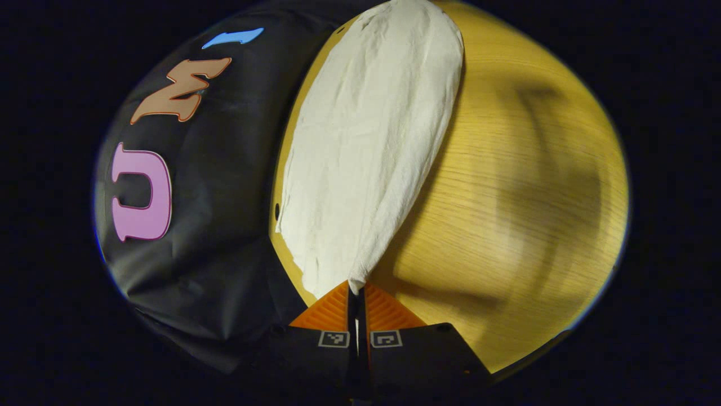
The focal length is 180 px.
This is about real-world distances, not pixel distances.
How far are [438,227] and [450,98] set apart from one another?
104mm

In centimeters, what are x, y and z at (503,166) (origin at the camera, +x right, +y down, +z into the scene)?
(8.2, -2.6, 7.8)

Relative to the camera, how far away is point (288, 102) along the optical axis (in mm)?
520

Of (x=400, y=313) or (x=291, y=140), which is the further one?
(x=291, y=140)

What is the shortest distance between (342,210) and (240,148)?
0.488 metres

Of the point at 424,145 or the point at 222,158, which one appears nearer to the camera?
the point at 424,145

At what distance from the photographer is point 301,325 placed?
0.071 m

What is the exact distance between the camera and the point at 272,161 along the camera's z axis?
56.2 centimetres

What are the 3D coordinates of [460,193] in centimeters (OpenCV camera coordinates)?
(6.2, -0.9, 10.0)

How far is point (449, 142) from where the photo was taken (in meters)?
0.106

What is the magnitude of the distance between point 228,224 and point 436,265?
0.602m

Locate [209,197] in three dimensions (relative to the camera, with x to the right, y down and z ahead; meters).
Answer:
(-0.454, -0.030, 0.399)

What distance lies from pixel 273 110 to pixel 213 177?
1.056 ft

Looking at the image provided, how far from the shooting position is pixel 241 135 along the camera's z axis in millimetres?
438

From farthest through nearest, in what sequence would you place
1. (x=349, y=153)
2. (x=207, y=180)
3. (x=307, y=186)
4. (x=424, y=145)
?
(x=207, y=180) → (x=307, y=186) → (x=349, y=153) → (x=424, y=145)

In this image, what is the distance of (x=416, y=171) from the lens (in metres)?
0.114

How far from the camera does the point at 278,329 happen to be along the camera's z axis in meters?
0.061

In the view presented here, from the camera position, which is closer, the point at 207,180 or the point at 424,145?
the point at 424,145

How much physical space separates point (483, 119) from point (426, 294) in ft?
0.472

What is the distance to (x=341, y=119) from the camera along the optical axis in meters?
0.209

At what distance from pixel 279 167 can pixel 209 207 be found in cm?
27.1

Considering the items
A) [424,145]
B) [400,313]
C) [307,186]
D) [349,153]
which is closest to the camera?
[400,313]

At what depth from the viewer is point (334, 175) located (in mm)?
211
